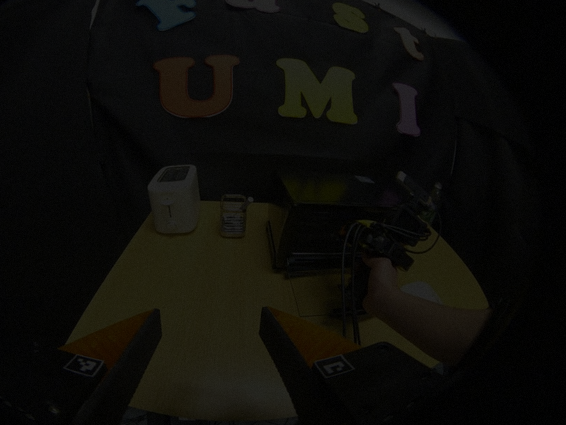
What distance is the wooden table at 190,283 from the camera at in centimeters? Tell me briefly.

About 39.1 centimeters.

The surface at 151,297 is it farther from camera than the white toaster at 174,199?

no

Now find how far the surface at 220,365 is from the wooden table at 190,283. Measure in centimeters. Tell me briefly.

20.0 centimeters or so.

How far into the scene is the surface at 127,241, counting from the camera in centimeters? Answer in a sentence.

I'd estimate 79.4 centimeters.

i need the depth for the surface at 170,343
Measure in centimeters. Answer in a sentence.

I'd estimate 26.1 centimeters.

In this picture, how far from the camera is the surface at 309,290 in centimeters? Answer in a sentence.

Its depth is about 43.1 centimeters.

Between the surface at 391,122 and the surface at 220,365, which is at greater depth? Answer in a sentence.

The surface at 391,122 is farther.

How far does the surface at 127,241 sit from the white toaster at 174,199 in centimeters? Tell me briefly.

approx 54.7 centimeters

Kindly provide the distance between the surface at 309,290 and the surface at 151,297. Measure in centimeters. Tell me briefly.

Somewhere around 30.9 centimeters.

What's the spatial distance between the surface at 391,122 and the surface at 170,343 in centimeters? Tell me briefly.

Looks like 107.2 centimeters.

